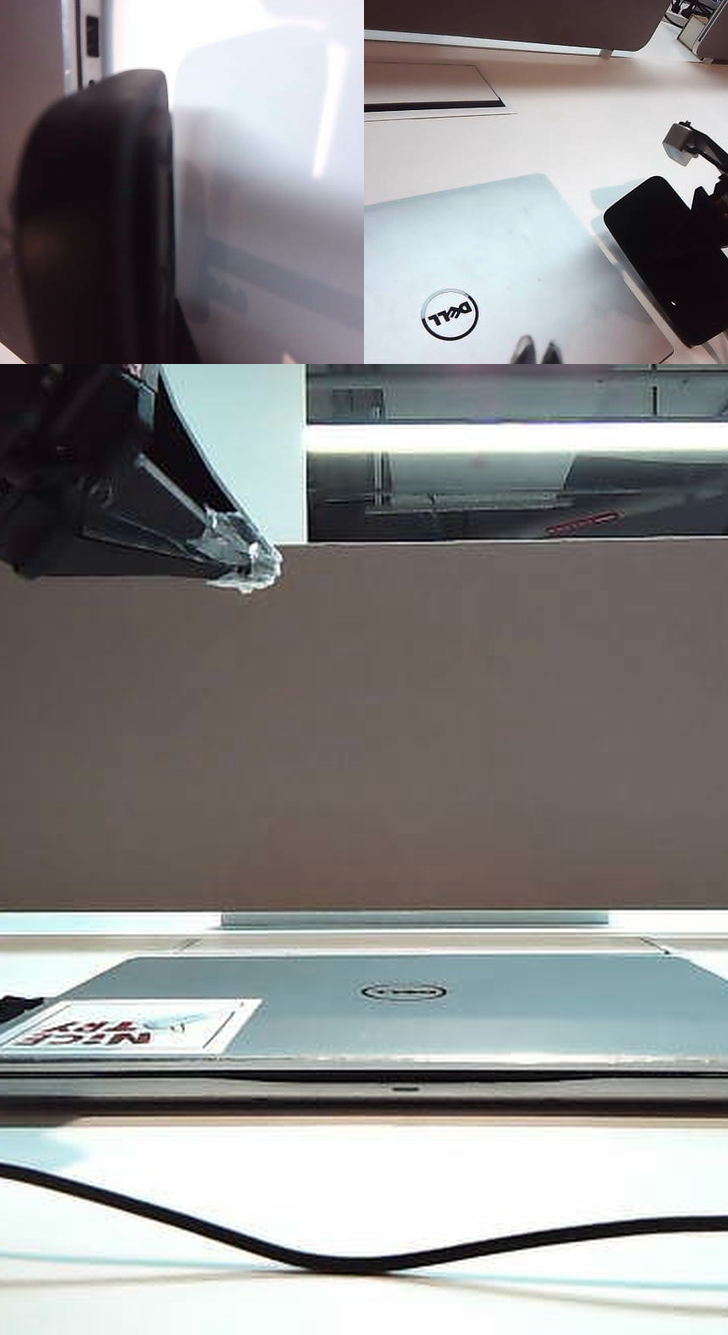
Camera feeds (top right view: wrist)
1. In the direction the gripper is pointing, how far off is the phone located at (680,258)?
Approximately 24.7 cm.
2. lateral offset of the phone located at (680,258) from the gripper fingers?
Looks like 11.0 cm right.
